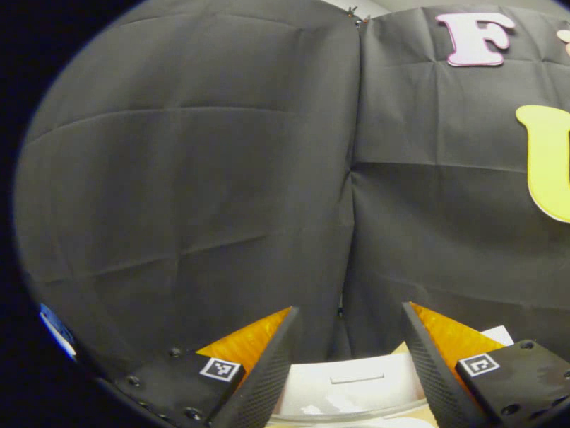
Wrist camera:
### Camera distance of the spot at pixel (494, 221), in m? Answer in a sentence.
The spot at pixel (494, 221) is at a depth of 0.368 m.

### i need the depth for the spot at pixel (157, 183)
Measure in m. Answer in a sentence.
From the viewpoint of this photo, the spot at pixel (157, 183) is 0.506 m away.

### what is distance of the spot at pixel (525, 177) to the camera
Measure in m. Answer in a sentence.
From the lens, the spot at pixel (525, 177) is about 0.286 m away.

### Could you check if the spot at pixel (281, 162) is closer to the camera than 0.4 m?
Nope

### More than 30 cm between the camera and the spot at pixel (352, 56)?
Yep

